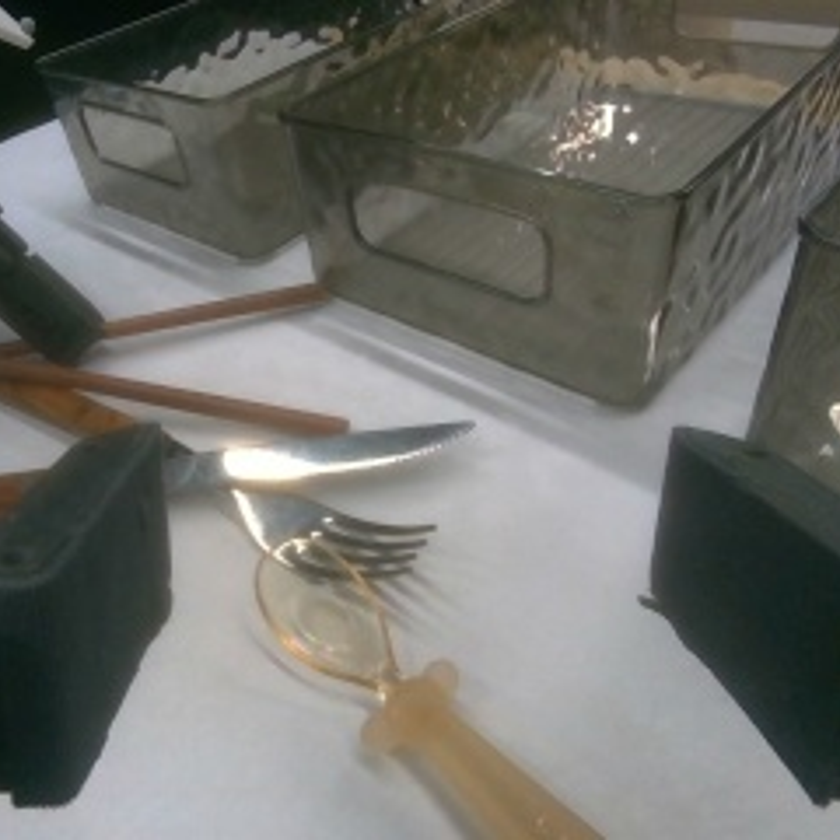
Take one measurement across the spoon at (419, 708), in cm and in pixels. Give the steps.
Real span ~ 2.7 cm
Endpoints: (374, 748), (456, 677)
Span in pixels = sqrt((456 - 374)**2 + (748 - 677)**2) = 108 px
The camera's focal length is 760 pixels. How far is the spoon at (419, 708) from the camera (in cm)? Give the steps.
Depth = focal length * real span / span in pixels = 760 * 2.7 / 108 = 19.0 cm
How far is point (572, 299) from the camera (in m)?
0.234
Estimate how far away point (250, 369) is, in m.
0.296
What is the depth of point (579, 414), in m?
0.252
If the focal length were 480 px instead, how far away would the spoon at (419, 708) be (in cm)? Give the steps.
Depth = focal length * real span / span in pixels = 480 * 2.7 / 108 = 12.0 cm
